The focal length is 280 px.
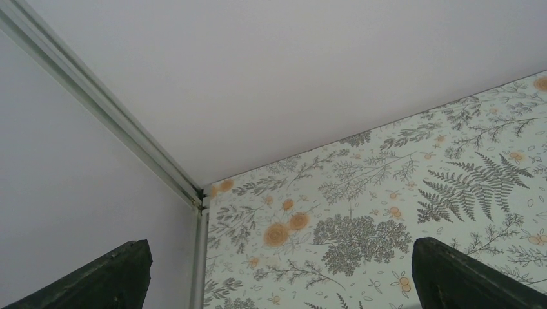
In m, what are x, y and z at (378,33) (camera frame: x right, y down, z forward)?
(0.147, -0.170, 0.393)

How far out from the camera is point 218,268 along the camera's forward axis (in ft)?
1.40

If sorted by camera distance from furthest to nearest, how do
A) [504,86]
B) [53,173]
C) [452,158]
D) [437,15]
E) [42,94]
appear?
[504,86] > [452,158] > [437,15] > [42,94] > [53,173]

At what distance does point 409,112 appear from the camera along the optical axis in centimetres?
50.1

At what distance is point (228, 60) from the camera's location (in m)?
0.40

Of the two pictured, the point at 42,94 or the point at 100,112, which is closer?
the point at 42,94

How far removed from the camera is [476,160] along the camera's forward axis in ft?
1.30

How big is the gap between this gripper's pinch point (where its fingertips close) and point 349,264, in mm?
307

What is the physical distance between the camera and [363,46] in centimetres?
40.6

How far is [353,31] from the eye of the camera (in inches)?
15.27

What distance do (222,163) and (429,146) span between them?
0.36 meters

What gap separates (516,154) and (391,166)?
163 millimetres

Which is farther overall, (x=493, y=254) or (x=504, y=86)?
(x=504, y=86)

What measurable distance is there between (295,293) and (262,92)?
11.69 inches

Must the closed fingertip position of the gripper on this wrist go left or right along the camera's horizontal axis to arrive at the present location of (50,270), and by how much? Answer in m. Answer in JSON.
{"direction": "left", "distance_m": 0.223}

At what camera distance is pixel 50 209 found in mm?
291

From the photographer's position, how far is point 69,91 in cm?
36.4

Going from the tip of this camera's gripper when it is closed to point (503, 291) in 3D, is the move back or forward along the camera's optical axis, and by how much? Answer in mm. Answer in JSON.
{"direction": "back", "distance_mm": 37}

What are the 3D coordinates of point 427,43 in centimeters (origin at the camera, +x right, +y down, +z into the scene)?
(22.8, -16.4, 41.2)

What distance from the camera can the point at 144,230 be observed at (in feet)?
1.37

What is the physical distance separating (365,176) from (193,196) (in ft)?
1.09

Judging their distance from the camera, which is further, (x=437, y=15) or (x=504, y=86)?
(x=504, y=86)

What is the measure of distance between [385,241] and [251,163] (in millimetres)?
281

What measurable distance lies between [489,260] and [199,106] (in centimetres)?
43.8

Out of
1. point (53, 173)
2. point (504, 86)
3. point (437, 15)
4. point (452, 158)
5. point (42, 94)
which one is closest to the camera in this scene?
point (53, 173)

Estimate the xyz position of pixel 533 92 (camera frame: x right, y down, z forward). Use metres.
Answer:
(0.410, -0.097, 0.438)

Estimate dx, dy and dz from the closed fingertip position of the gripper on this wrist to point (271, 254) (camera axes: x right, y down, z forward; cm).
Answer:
(-0.6, 11.5, 31.7)
